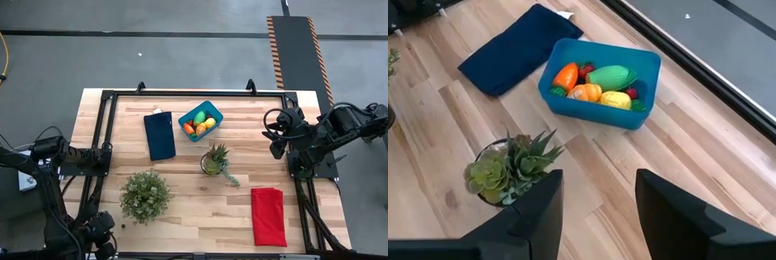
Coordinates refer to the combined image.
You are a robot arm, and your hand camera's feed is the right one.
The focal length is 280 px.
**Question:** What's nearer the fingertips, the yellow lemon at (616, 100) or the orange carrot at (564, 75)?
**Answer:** The yellow lemon.

